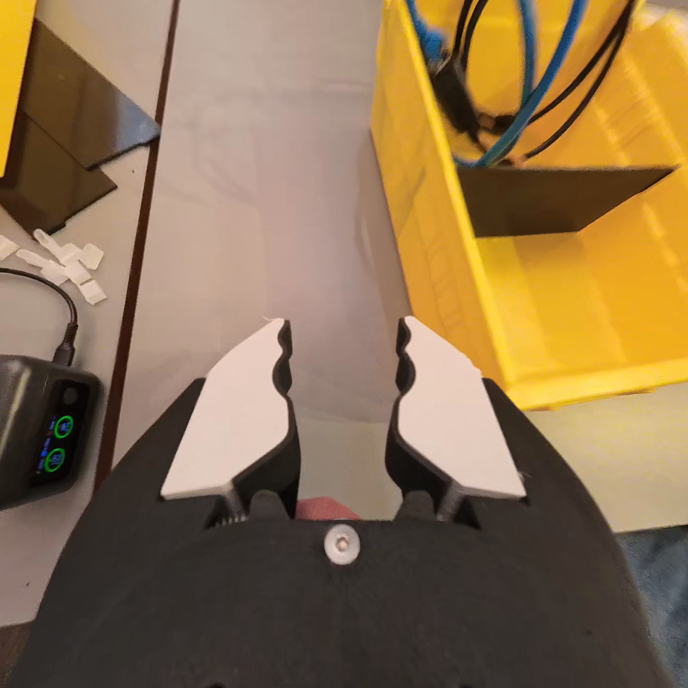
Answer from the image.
Relative to the camera, the yellow bin located at 484,297 sits at a depth of 5.1 in.
Looking through the camera, the spot at 395,57 is about 7.5 in away.
Seen from the camera, the spot at 220,183 lies at a depth of 9.6 in.
From where the picture was taken, the small lit screen located at 48,428 is about 6.2 in away.
